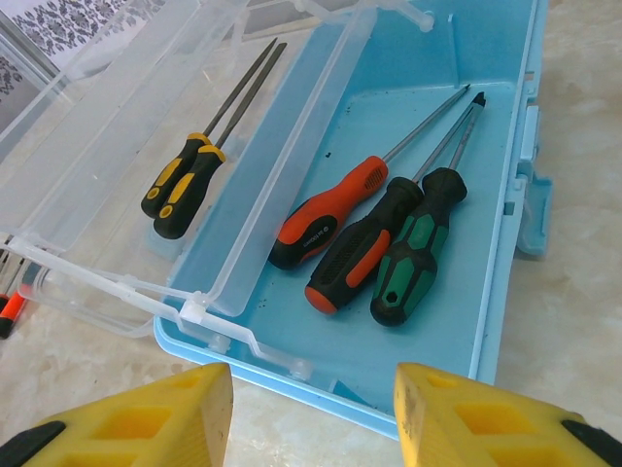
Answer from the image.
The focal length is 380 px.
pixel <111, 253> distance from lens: 35.2 centimeters
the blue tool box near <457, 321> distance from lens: 20.2 centimeters
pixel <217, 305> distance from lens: 15.2 centimeters
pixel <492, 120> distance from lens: 26.6 centimeters
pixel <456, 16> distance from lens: 25.6 centimeters
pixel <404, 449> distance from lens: 8.6 centimeters
